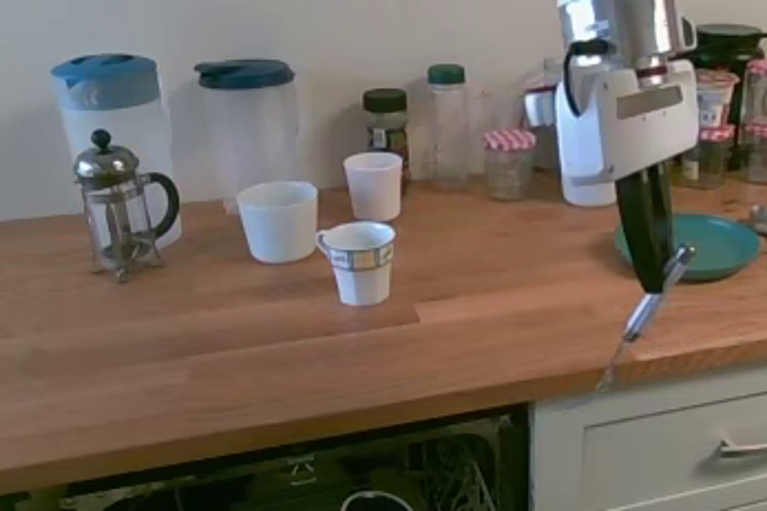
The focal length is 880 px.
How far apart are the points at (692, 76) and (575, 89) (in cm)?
17.9
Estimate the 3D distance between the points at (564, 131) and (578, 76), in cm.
3.8
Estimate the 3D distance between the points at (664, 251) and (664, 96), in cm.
12.2
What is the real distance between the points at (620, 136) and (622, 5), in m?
0.09
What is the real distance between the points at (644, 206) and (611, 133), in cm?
8.5
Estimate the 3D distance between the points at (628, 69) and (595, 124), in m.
0.07
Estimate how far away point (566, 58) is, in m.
0.58
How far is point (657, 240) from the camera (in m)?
0.68
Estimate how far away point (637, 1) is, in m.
0.62
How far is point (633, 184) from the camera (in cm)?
65.6
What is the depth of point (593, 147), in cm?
58.6
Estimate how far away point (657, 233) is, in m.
0.68
